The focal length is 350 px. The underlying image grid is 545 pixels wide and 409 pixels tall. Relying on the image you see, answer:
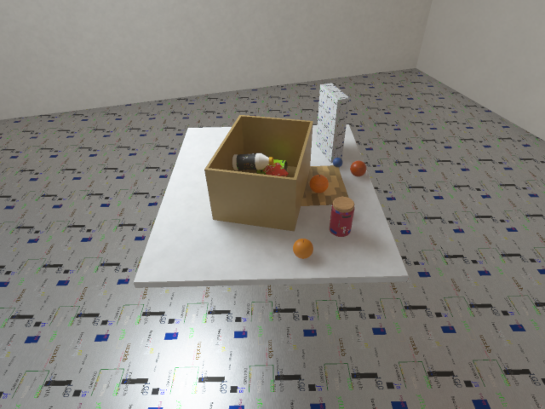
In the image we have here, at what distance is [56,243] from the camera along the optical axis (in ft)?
8.196

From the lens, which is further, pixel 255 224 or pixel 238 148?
pixel 238 148

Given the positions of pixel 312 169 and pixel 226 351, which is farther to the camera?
pixel 226 351

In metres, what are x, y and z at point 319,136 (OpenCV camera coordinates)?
(0.216, -0.309, 1.603)

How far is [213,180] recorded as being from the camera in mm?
1150

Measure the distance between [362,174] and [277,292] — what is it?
103.1 centimetres

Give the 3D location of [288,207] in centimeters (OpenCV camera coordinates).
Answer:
(5.2, 1.0, 115.4)

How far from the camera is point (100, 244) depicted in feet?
8.131

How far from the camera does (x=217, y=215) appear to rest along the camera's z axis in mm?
1249

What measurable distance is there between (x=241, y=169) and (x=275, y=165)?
135mm

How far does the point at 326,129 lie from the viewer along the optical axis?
1515 mm

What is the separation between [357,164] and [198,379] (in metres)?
1.303

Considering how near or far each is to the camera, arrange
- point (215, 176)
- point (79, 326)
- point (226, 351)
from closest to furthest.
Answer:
1. point (215, 176)
2. point (226, 351)
3. point (79, 326)

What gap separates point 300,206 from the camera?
4.265 feet

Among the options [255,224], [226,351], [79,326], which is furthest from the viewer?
[79,326]

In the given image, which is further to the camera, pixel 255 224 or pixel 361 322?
pixel 361 322

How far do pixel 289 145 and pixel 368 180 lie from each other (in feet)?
1.171

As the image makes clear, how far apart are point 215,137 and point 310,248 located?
0.890m

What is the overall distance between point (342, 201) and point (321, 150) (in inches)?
20.83

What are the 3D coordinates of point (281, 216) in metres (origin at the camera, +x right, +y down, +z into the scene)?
(0.030, 0.039, 1.185)

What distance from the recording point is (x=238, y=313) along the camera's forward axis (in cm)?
203.6

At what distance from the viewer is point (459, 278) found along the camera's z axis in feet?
7.240

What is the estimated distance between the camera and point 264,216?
3.953 ft
